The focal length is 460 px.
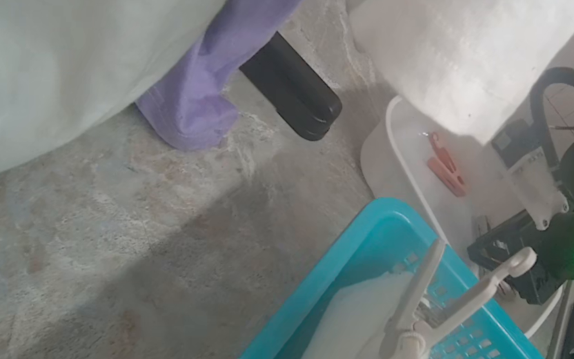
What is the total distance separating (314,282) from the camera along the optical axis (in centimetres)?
26.3

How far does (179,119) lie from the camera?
347mm

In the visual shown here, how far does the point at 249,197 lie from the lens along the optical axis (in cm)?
38.5

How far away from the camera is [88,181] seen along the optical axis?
0.34 metres

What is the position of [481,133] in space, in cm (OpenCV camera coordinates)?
(6.0, -1.3, 13.4)

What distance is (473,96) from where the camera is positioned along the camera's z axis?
4.81 inches

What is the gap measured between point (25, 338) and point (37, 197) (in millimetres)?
77

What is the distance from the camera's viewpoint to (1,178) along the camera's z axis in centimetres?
31.9

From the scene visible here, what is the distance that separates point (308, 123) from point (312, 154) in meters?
0.03

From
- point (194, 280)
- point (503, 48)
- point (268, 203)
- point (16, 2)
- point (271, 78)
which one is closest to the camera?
point (503, 48)

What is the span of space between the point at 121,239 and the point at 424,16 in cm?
26.6

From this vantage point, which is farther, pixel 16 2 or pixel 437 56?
pixel 16 2

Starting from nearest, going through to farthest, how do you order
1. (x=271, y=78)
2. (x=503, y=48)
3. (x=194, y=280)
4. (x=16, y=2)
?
(x=503, y=48)
(x=16, y=2)
(x=194, y=280)
(x=271, y=78)

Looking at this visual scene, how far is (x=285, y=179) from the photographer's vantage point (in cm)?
40.8

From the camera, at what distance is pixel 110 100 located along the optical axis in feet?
0.73

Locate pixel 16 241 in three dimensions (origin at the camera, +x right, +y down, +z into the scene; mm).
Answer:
(-144, 32, 308)

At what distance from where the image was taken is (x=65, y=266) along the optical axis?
0.31m

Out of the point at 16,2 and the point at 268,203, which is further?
the point at 268,203

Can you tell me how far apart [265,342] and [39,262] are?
0.484 ft

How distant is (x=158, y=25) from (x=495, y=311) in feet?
0.89

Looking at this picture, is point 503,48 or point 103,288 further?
point 103,288

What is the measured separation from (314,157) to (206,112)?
108 mm

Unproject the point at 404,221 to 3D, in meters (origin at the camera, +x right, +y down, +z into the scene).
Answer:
(0.082, 0.028, 0.313)
